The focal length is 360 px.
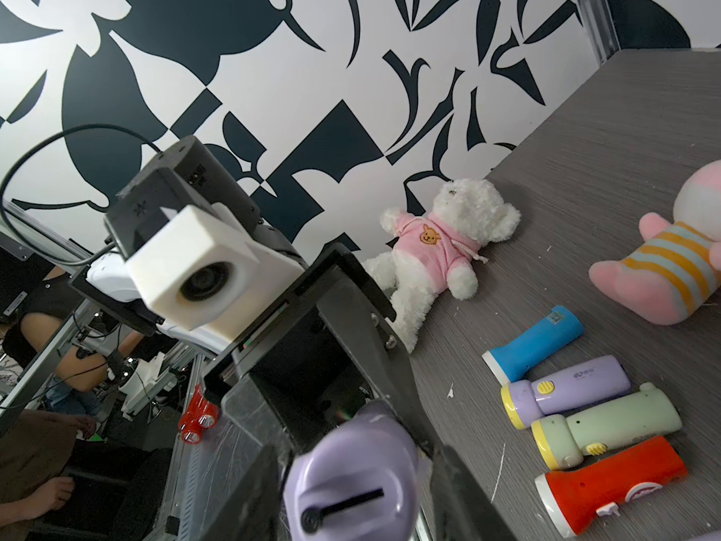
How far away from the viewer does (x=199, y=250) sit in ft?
0.391

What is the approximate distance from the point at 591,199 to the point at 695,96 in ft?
0.655

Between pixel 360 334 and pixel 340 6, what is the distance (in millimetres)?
608

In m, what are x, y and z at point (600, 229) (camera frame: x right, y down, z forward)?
(0.333, -0.054, 0.495)

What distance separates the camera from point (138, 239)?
0.124m

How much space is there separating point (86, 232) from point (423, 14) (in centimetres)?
71.4

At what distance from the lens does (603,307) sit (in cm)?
43.6

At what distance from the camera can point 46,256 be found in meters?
0.665

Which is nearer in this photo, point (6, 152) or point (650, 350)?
point (650, 350)

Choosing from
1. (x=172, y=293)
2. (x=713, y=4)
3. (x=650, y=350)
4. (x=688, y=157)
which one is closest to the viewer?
(x=172, y=293)

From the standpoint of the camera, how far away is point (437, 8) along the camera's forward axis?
0.616 m

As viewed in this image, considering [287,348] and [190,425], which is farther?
[190,425]

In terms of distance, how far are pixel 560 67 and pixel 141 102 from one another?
78.6 centimetres

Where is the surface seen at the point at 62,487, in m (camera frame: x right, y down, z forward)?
(-1.006, 0.679, 1.248)

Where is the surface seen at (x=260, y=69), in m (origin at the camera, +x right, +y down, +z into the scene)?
(-0.171, -0.319, 0.601)

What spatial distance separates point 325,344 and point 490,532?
128 mm

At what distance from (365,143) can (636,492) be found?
1.992 ft

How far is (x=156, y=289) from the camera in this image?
11.9 centimetres

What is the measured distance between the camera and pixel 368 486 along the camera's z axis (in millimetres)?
103

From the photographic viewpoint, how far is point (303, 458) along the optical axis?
0.368 feet

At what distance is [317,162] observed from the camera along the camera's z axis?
2.281 ft

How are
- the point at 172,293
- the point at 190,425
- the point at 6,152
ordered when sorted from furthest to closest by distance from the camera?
the point at 190,425, the point at 6,152, the point at 172,293

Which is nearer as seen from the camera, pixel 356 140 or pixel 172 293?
pixel 172 293
